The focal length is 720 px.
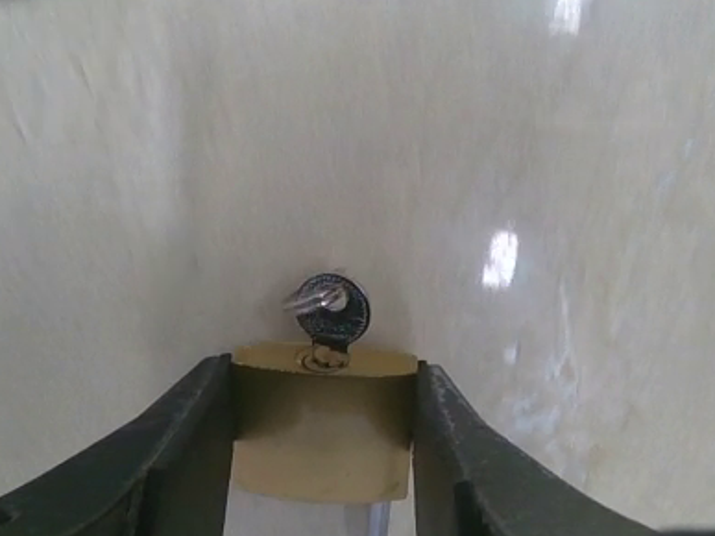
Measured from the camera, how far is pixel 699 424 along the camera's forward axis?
0.171 meters

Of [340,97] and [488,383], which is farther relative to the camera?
[488,383]

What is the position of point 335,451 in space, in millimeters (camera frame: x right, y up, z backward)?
(-4, -33, -128)

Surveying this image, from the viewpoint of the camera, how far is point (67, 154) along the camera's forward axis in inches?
5.74

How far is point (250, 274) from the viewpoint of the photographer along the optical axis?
0.155 meters

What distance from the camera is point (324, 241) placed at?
0.504 feet

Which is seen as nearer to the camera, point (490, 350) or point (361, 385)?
point (361, 385)

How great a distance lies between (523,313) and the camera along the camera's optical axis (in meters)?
0.161

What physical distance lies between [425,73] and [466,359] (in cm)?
6.4

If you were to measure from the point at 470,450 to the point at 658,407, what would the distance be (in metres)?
0.091

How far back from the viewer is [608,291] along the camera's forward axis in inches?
6.29

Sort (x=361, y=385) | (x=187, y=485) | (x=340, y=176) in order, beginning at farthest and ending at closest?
(x=340, y=176) → (x=361, y=385) → (x=187, y=485)

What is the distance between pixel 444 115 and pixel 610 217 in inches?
1.69

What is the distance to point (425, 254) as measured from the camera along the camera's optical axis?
0.155 metres

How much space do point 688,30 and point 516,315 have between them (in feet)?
0.224

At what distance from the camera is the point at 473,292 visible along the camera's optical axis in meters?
0.159

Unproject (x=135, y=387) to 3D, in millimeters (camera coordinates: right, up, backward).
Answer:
(-50, -27, -163)

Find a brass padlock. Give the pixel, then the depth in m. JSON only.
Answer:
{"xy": [316, 446], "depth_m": 0.128}
